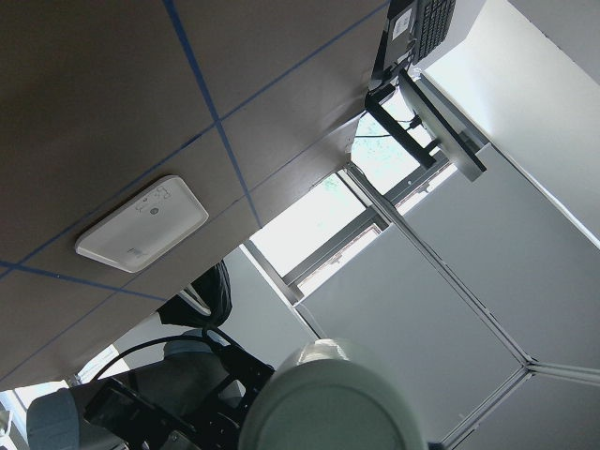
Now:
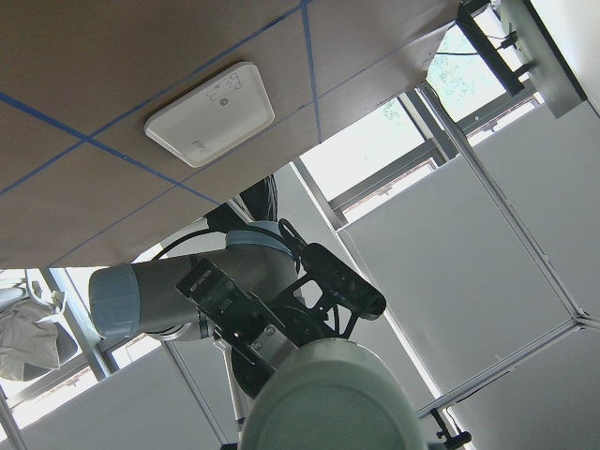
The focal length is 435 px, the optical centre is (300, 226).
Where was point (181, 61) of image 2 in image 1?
[105, 185]
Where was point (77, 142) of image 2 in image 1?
[5, 271]
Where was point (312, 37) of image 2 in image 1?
[232, 145]
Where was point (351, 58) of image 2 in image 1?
[274, 155]
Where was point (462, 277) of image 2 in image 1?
[422, 336]
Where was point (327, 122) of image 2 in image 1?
[264, 209]
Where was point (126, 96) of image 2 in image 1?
[52, 222]
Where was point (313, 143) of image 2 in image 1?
[254, 229]
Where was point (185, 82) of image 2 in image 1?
[112, 201]
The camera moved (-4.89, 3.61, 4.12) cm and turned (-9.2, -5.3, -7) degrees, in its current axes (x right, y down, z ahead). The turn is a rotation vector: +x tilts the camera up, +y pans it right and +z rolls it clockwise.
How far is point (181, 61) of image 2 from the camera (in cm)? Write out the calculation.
In image 1: (105, 185)
Lens distortion: small
With the camera's turn undone = (105, 185) rotated by (9.2, 5.3, 7) degrees = (157, 94)
Disparity in y = 94 - 61 = 33 px
Pixels from centre = 94 - 226 = -132 px
Depth = (focal length * move down - pixels from centre * move ahead) / disparity = (435 * 3.61 - (-132) * 4.12) / 33 = (1570.35 - (-543.84)) / 33 = 2114.19 / 33 = 64.1 cm
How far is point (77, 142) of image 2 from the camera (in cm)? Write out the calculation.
In image 1: (5, 271)
Lens distortion: small
With the camera's turn undone = (5, 271) rotated by (9.2, 5.3, 7) degrees = (61, 169)
Disparity in y = 169 - 142 = 27 px
Pixels from centre = 169 - 226 = -57 px
Depth = (focal length * move down - pixels from centre * move ahead) / disparity = (435 * 3.61 - (-57) * 4.12) / 27 = (1570.35 - (-234.84)) / 27 = 1805.19 / 27 = 66.9 cm
